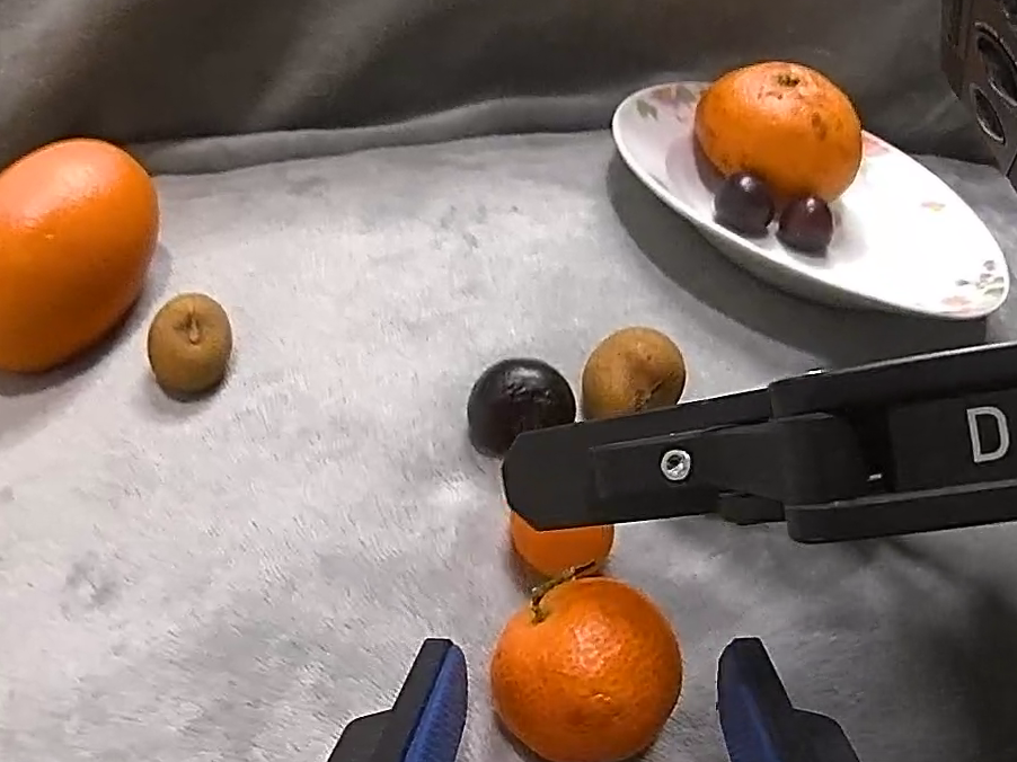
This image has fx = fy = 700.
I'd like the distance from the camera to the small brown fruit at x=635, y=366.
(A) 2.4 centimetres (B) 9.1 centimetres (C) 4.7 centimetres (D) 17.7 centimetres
(D) 17.7 centimetres
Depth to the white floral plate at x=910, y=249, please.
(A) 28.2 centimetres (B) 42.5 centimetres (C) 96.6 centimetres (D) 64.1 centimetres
(A) 28.2 centimetres
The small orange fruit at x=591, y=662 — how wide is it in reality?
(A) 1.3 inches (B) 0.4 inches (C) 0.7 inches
(A) 1.3 inches
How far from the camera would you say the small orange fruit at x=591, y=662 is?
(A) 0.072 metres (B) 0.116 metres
(B) 0.116 metres
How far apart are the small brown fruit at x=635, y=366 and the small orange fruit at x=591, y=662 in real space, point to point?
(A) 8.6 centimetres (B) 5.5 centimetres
(A) 8.6 centimetres
